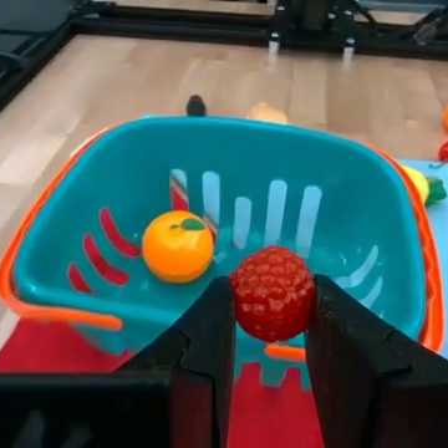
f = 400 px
With respect to the camera, is the orange toy fruit at pixel [177, 244] moved farther or closer when it's brought to the red strawberry at pixel [271, 280]?
[A] closer [B] farther
A
To bring the red strawberry at pixel [271, 280] to the orange toy fruit at pixel [177, 244], should the robot move it toward the left or the right side of the image?
[A] right [B] left
B
I need to know whether the orange toy fruit at pixel [177, 244] is too wide for fingers that open to 4 centimeters. Is it?
[A] No [B] Yes
B
